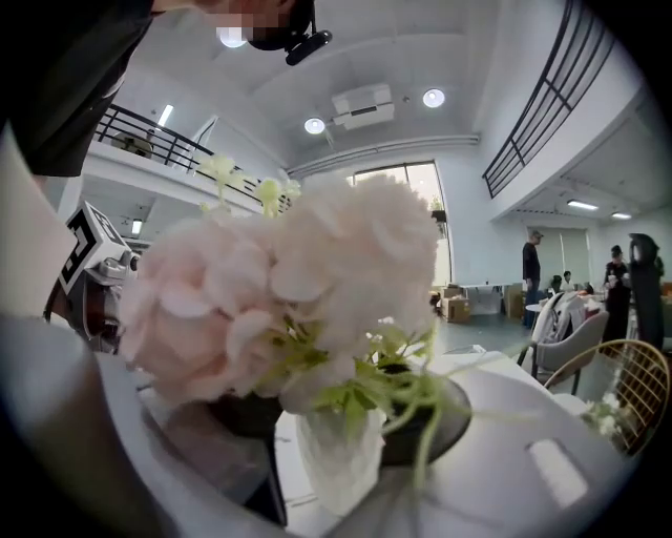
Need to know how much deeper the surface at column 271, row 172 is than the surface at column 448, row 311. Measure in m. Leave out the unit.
1.66
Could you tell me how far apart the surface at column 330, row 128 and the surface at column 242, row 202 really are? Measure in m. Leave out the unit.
3.66
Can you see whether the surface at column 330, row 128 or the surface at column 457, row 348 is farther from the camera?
surface at column 330, row 128
